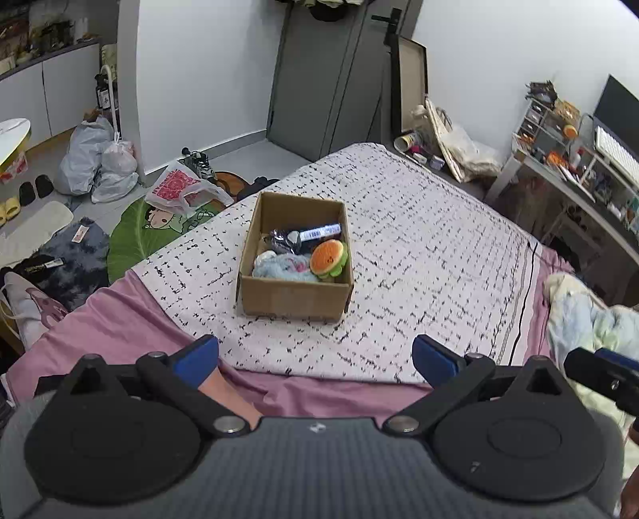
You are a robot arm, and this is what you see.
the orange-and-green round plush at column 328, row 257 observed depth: 42 cm
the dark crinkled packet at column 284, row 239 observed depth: 48 cm
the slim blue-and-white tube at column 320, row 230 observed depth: 48 cm
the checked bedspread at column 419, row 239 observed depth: 62 cm
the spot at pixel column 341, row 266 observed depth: 42 cm
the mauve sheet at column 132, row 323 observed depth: 37 cm
